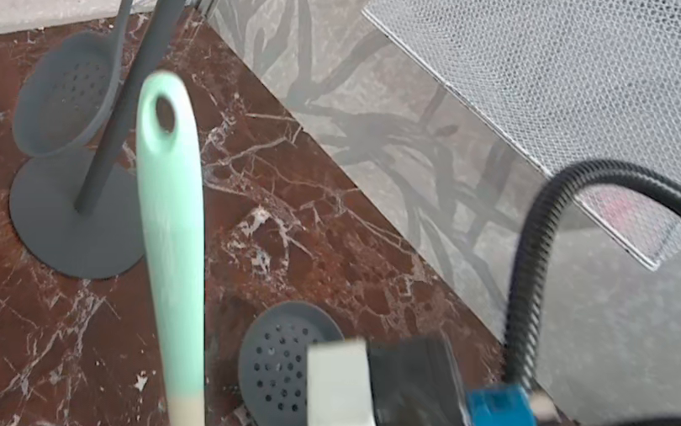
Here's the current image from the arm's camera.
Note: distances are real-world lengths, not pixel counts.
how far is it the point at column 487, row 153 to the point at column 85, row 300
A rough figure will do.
Somewhere around 20 in.
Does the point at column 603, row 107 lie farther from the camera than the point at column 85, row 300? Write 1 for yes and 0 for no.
1
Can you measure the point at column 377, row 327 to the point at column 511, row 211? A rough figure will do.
Straight line: 9 in.
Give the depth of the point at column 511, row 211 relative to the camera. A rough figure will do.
Looks like 30 in.
